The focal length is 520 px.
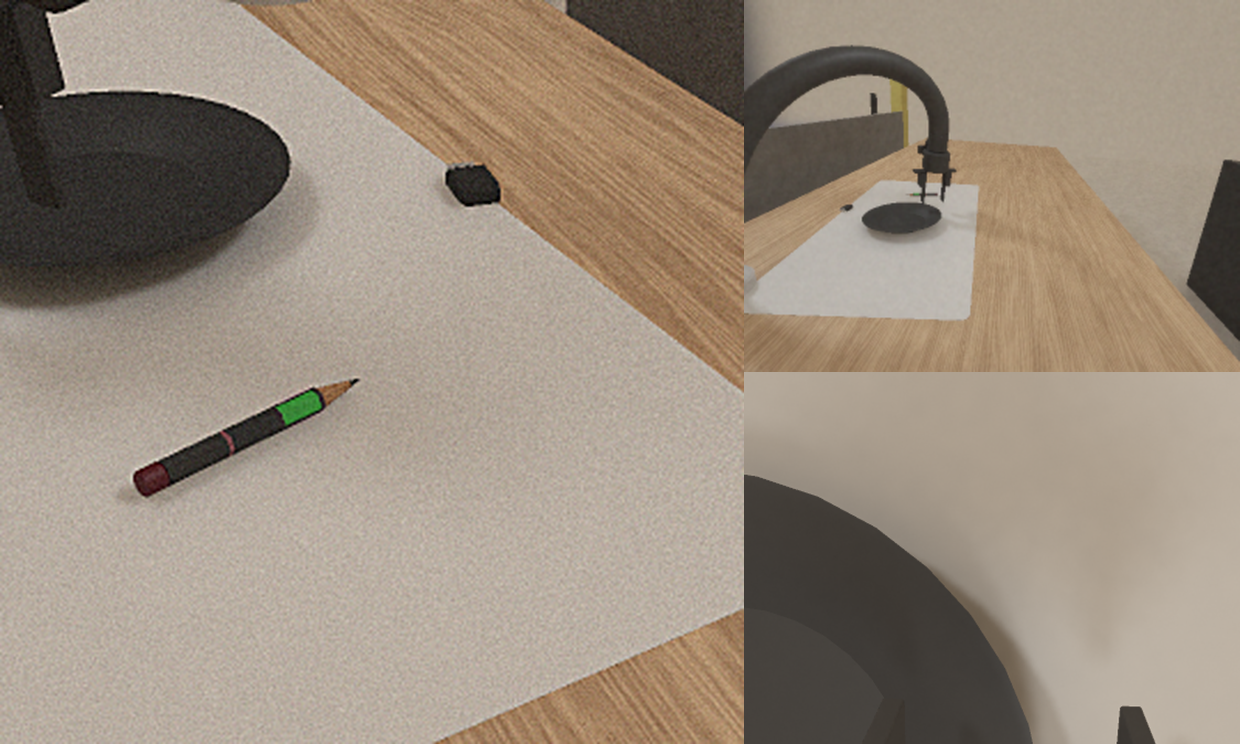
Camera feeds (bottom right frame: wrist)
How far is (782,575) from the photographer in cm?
14.7

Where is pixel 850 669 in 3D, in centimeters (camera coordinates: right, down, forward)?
(-4.1, 3.2, 15.6)

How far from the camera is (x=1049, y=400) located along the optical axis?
0.140 meters

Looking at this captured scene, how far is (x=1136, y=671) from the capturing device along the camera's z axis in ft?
0.496

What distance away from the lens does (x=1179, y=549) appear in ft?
0.472

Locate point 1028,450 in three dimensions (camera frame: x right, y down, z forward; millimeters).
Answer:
(10, -30, 143)

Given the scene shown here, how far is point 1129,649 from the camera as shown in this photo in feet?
0.493

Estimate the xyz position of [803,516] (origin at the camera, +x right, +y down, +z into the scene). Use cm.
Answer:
(-4.8, -1.0, 13.4)

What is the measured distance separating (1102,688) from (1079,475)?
0.207 ft

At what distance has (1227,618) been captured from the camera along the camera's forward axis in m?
0.146

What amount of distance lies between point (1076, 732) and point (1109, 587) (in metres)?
0.045

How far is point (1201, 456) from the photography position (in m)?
0.139

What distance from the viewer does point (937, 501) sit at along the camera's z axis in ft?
0.488

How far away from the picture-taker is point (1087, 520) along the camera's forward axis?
14.5 cm

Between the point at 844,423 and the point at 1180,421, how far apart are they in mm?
95
